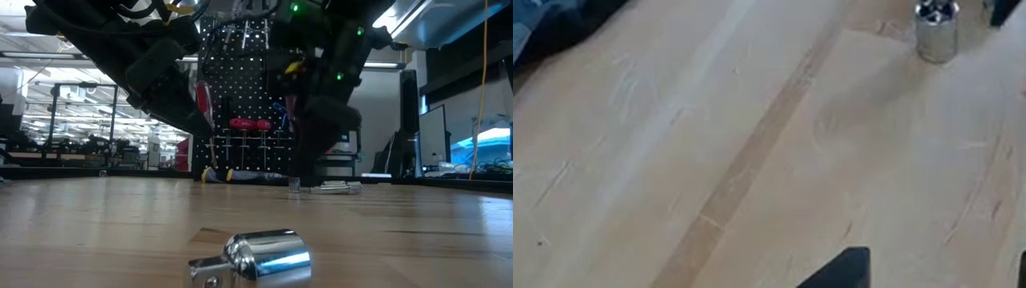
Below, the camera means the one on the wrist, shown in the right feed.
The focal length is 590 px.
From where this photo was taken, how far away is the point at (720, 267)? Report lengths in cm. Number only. 19.7
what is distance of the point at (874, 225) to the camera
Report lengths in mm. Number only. 191
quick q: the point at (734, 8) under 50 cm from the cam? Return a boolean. True
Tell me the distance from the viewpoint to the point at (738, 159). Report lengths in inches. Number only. 8.6
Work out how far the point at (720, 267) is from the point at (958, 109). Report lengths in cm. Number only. 10.0
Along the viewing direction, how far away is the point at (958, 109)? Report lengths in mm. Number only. 208
